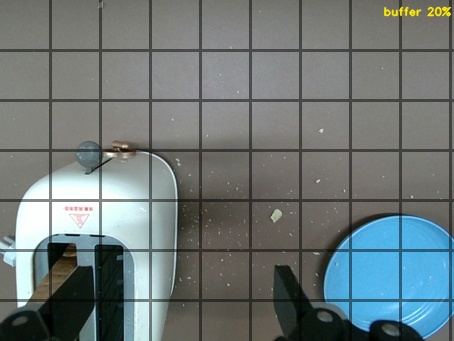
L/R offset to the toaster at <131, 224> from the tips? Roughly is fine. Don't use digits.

left by five centimetres

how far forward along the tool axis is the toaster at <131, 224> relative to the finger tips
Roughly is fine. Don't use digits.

ten centimetres

